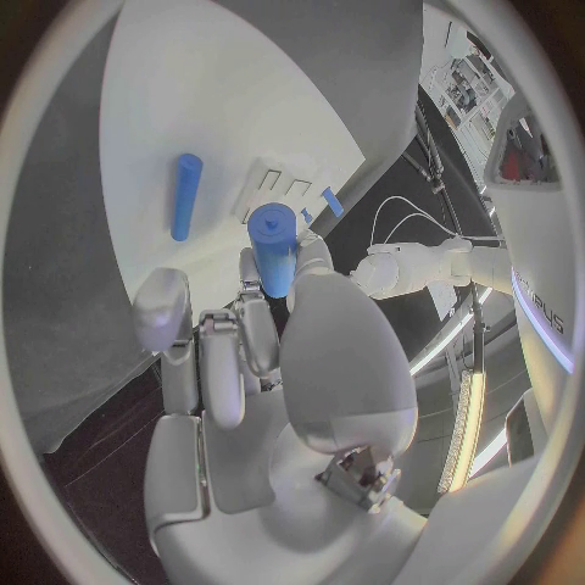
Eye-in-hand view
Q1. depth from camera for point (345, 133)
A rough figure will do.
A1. 6 inches

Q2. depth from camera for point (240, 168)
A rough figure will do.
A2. 4 inches

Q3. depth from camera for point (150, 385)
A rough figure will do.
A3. 23 inches

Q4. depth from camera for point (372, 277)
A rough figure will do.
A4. 13 inches

